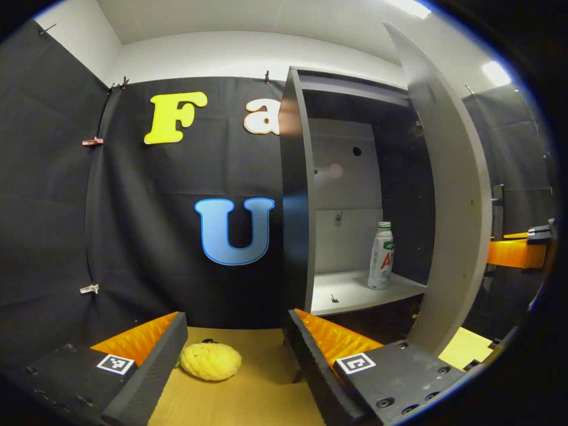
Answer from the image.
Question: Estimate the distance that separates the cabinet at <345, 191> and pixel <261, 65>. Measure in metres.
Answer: Just about 0.921m.

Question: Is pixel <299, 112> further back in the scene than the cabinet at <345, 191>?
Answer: No.

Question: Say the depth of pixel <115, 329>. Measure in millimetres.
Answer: Depth: 596mm.

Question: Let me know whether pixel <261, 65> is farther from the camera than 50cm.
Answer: Yes.

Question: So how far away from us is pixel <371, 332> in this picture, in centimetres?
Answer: It's roughly 55.7cm from the lens.

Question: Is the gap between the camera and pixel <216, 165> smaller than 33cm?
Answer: No.

